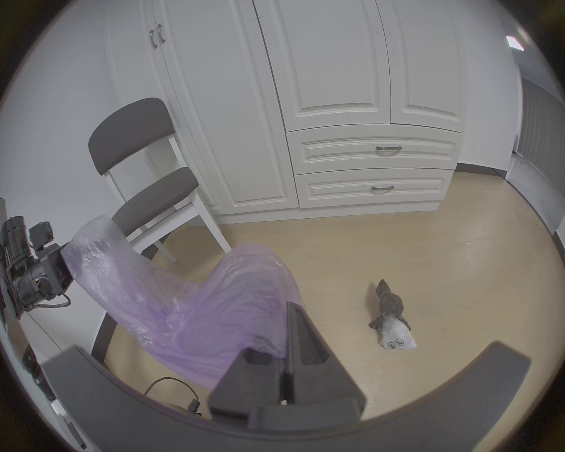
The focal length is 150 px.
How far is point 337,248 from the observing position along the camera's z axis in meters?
0.635

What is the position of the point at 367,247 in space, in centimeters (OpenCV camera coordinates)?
(36.2, 9.1, 60.1)

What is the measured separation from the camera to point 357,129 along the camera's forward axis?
0.468m

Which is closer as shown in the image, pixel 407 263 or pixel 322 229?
pixel 407 263

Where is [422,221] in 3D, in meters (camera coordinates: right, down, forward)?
(0.724, -0.027, 0.618)

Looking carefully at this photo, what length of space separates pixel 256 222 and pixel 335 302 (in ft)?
1.974

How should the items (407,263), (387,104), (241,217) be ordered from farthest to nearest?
(241,217), (407,263), (387,104)

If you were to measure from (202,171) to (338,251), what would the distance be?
0.736 meters

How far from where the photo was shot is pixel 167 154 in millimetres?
608

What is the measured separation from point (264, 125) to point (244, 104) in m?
0.110

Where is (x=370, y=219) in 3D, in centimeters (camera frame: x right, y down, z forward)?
(44.7, -3.5, 71.4)

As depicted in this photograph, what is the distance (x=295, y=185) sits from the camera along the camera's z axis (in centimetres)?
67.7

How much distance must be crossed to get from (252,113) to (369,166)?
0.507m

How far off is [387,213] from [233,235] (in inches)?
33.54

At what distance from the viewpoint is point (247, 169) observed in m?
0.649

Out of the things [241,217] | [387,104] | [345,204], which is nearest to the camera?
[387,104]

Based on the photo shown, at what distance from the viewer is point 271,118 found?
488 mm

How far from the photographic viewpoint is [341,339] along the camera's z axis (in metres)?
0.381

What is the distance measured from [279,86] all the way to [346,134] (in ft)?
0.973

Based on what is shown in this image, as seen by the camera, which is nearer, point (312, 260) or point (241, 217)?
point (312, 260)

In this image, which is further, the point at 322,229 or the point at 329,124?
the point at 322,229

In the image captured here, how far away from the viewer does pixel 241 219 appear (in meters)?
0.892

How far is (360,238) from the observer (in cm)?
64.8
